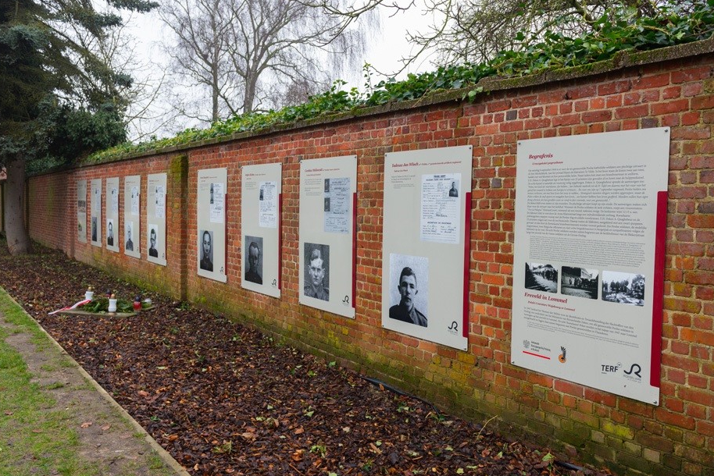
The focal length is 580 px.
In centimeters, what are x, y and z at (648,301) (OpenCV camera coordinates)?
(172, 37, 345)

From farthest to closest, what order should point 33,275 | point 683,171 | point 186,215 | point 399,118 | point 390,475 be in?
point 33,275 → point 186,215 → point 399,118 → point 390,475 → point 683,171

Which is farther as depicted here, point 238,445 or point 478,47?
point 478,47

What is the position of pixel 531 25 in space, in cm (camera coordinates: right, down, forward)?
(215, -263, 717)

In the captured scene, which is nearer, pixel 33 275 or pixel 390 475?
pixel 390 475

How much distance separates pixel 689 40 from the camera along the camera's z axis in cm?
344

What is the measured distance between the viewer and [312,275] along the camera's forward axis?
6.52 m

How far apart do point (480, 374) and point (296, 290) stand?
2918 millimetres

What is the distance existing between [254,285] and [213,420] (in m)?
2.95

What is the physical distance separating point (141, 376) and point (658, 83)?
5.51 meters

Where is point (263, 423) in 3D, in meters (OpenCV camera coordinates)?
(-0.78, 1.55, 4.89)

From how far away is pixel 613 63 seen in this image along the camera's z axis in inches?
141

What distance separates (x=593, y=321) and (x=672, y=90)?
146 centimetres

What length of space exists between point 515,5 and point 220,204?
4.85 meters

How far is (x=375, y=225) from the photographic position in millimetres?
5594

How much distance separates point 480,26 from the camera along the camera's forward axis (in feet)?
24.0

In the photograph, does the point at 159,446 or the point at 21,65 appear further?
the point at 21,65

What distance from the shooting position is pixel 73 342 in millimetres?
7635

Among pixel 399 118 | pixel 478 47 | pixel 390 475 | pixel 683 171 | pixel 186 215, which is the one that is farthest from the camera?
pixel 186 215

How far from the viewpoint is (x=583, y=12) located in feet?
20.1

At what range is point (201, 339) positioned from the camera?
7.74m

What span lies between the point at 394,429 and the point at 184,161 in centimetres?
672

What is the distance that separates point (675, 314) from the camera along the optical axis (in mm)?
3365
